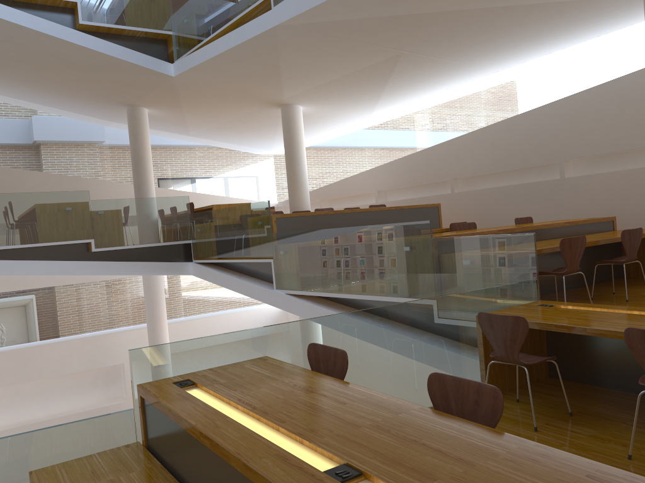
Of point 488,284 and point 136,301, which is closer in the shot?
point 488,284

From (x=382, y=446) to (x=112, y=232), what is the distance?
26.2ft

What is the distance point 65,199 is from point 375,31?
5.25m

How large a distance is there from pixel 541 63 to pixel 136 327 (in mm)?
10598

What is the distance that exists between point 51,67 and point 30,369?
652cm

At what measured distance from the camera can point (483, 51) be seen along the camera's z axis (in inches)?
319

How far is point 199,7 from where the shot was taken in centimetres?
869

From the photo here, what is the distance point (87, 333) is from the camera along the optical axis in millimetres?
13069

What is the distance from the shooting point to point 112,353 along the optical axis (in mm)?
13131

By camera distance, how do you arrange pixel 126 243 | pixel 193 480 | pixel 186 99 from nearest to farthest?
1. pixel 193 480
2. pixel 126 243
3. pixel 186 99

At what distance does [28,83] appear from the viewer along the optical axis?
434 inches

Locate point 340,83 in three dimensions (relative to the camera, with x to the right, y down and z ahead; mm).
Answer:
(310, -2725, 9649)

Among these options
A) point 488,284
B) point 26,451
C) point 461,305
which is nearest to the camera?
point 26,451

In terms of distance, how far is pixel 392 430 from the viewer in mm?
1962

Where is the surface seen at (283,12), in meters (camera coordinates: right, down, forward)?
(-0.48, -2.81, 6.85)

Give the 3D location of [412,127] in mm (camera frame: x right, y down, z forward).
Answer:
(1779, -2249, 10991)

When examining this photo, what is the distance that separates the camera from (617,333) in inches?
125

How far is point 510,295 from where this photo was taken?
4339 millimetres

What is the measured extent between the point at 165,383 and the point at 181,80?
7.90 m

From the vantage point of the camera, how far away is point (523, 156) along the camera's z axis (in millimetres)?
8793

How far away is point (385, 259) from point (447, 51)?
12.6ft

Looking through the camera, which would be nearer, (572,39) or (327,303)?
(327,303)

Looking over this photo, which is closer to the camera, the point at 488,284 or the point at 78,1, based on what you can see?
the point at 488,284
